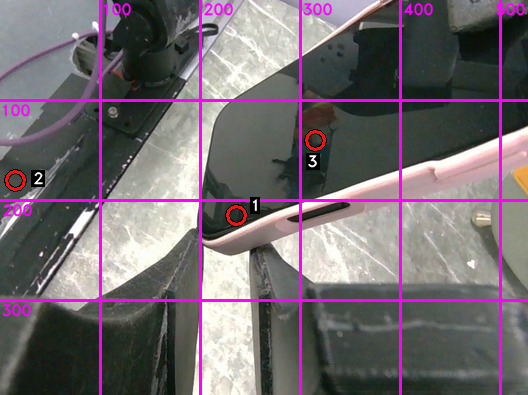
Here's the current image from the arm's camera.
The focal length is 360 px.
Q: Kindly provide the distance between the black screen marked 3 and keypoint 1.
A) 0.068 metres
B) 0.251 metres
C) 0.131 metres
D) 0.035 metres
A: D) 0.035 metres
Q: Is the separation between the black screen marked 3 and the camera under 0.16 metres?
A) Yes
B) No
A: A) Yes
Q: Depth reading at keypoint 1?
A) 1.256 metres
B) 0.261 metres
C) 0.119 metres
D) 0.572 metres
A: C) 0.119 metres
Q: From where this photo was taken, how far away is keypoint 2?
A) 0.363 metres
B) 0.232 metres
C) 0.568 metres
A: A) 0.363 metres
